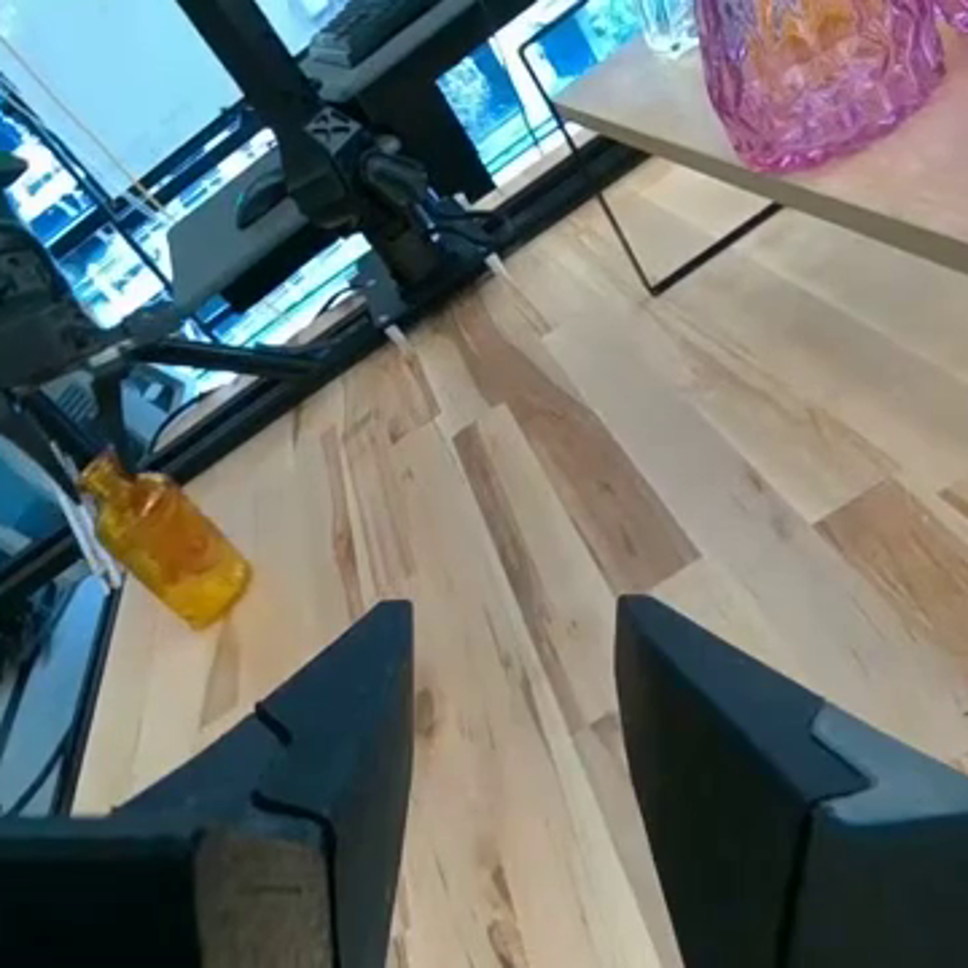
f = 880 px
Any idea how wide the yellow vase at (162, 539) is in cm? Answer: 6.1 centimetres
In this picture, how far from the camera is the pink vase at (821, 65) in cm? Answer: 26.5 centimetres
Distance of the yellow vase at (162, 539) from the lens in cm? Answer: 59.1 centimetres
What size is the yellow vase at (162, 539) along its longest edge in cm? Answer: 13.4 centimetres
